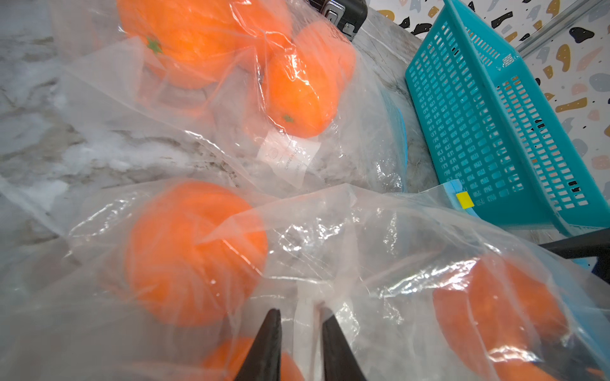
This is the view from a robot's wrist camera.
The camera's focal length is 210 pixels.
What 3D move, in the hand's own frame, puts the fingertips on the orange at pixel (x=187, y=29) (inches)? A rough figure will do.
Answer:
left 3 inches, up 4 inches, forward 4 inches
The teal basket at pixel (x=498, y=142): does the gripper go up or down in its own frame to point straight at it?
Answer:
up
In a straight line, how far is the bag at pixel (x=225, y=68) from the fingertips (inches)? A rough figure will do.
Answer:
6 inches
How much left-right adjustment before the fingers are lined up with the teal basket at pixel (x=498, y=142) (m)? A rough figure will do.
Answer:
right 0.22 meters
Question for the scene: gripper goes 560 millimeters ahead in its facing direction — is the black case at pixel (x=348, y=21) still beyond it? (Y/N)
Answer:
N
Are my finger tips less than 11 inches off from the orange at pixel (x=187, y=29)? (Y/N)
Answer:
Y
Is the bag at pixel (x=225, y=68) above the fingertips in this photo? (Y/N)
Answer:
Y
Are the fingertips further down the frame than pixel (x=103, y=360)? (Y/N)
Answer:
N
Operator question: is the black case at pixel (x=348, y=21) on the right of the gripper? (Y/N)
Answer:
Y
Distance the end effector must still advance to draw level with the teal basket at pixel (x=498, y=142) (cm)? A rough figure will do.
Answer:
18 centimeters
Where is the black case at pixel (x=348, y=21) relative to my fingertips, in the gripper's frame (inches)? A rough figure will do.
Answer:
right 2 inches, up 6 inches, forward 11 inches
